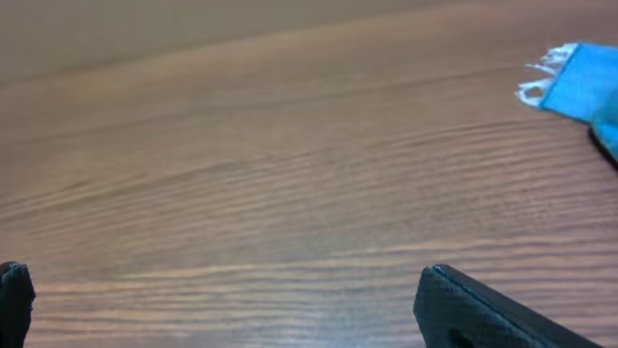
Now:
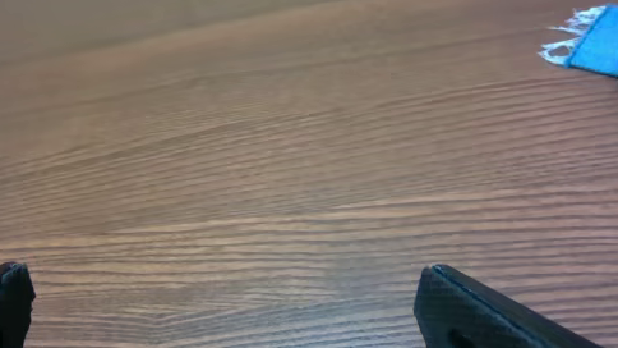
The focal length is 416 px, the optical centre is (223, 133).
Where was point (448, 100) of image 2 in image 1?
[431, 142]
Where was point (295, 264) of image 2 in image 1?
[291, 313]
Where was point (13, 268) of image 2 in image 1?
on the gripper
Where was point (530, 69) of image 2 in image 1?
[507, 110]
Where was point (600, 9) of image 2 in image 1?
[572, 47]
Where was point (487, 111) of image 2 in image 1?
[467, 155]
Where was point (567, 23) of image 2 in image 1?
[542, 61]
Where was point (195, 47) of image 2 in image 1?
[189, 74]
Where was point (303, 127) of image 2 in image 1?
[295, 167]
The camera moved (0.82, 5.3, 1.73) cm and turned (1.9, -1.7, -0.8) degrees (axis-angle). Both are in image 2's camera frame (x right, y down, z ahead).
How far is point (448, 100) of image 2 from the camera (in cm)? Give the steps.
Match in image 1: (431, 142)
Lens distortion: small
With the camera's turn undone = (431, 142) rotated by (-1.9, 1.7, 0.8) degrees = (447, 159)
Disparity in y = 159 - 100 = 59 px
Pixels from centre = 159 - 133 = 26 px
Depth = (focal length * move down - pixels from centre * move ahead) / disparity = (416 * 5.3 - 26 * 1.73) / 59 = (2204.8 - 44.98) / 59 = 2159.82 / 59 = 36.6 cm
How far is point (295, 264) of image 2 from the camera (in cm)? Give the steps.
Match in image 1: (291, 313)
Lens distortion: small
With the camera's turn undone = (291, 313) rotated by (-1.9, 1.7, 0.8) degrees = (302, 332)
Disparity in y = 332 - 264 = 68 px
Pixels from centre = 332 - 133 = 199 px
Depth = (focal length * move down - pixels from centre * move ahead) / disparity = (416 * 5.3 - 199 * 1.73) / 68 = (2204.8 - 344.27) / 68 = 1860.53 / 68 = 27.4 cm
